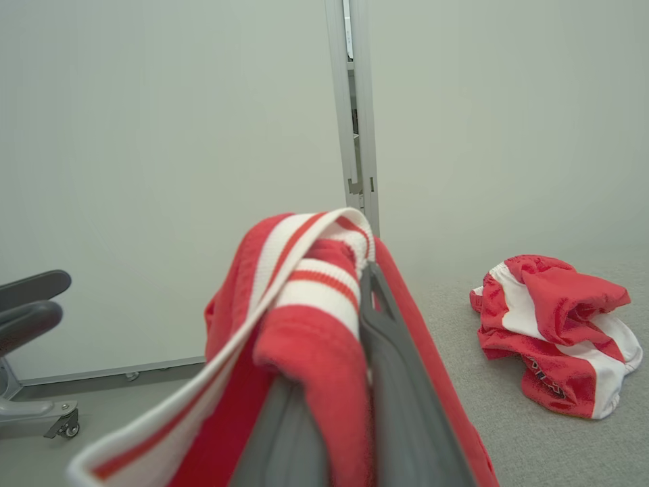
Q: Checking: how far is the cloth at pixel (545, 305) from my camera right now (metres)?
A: ~0.303 m
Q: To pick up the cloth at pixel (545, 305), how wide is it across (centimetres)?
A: ~12.7 cm
